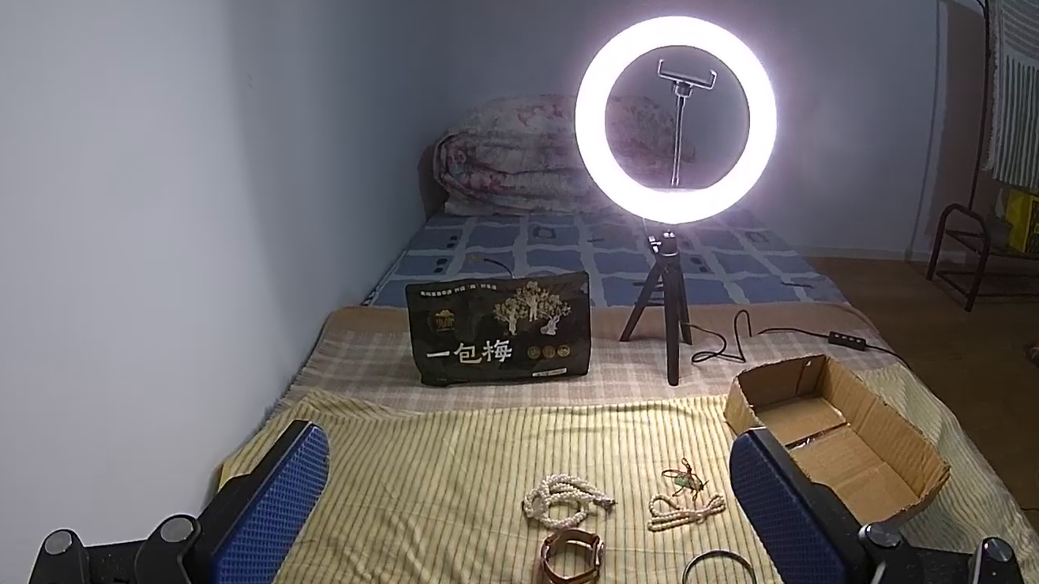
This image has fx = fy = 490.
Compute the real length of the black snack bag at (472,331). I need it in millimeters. 237 millimeters.
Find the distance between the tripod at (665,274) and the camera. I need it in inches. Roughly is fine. 25 inches.
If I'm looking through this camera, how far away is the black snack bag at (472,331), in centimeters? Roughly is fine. 64 centimeters.
